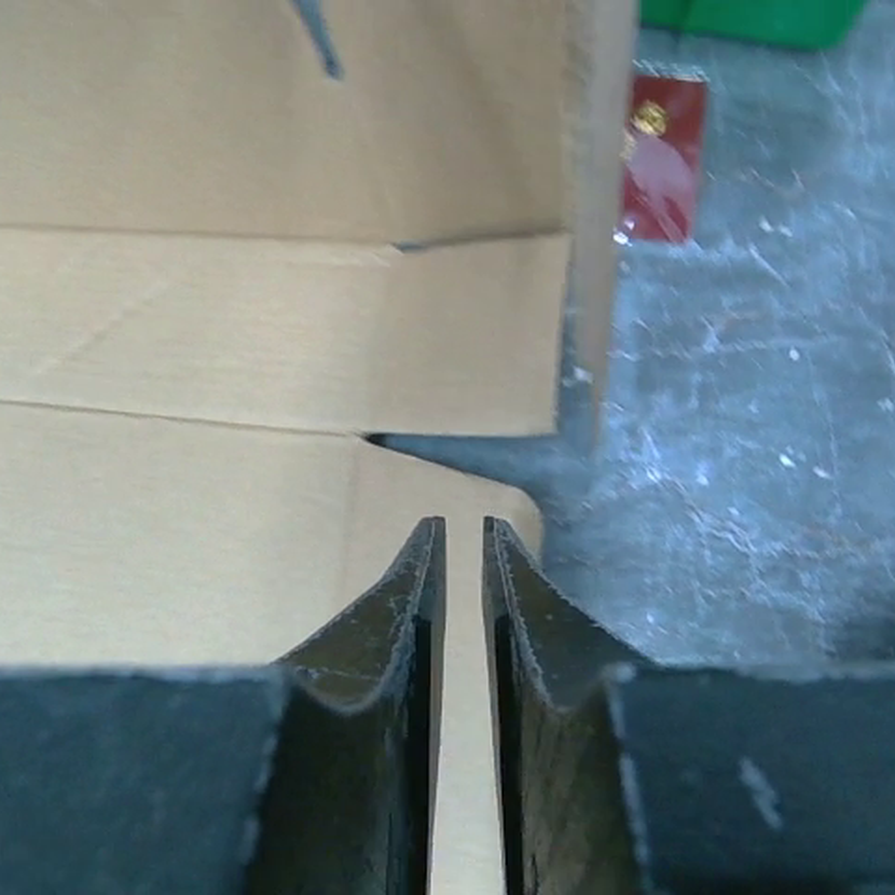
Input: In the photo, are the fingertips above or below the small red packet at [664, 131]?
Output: In the photo, the fingertips are below the small red packet at [664, 131].
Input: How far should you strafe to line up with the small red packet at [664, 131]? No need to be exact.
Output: The TCP must translate sideways to align with the small red packet at [664, 131], by 0.07 m to the right.
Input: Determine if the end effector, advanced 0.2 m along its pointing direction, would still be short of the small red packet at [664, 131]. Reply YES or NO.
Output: NO
